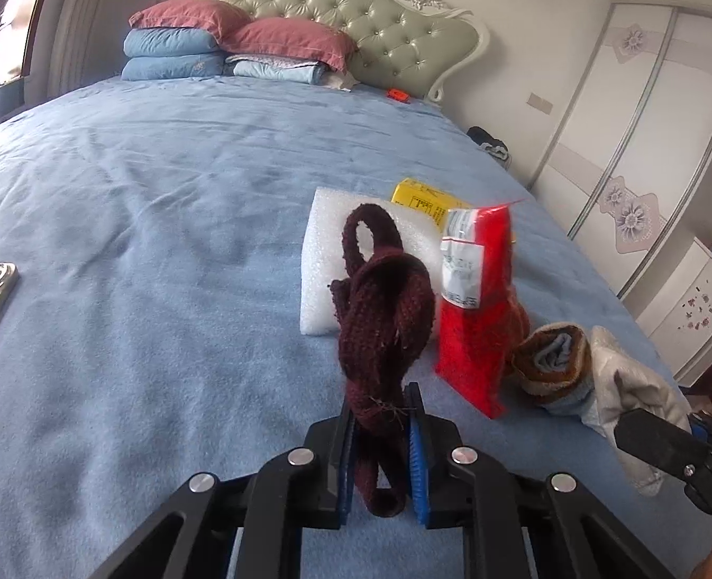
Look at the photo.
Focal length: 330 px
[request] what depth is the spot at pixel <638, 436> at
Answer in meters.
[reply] About 0.078 m
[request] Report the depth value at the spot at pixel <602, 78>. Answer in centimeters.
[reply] About 131.3 cm
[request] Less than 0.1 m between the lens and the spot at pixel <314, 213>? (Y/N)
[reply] N
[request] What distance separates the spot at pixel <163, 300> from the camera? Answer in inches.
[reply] About 6.7 in
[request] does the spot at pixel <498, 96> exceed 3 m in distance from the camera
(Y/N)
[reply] N
